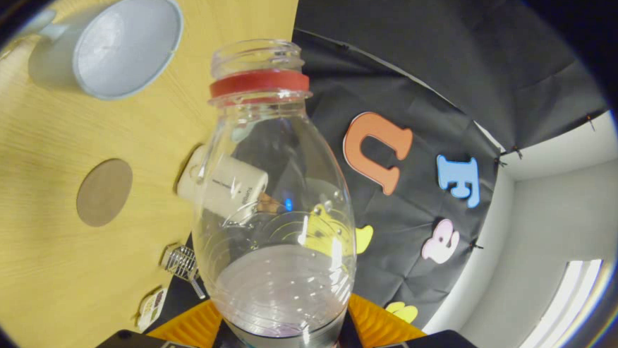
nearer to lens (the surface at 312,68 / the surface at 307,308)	the surface at 307,308
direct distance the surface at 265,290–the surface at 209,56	17.4 in
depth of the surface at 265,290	2.9 in
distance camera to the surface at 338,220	3.3 in
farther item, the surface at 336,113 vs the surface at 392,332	the surface at 336,113
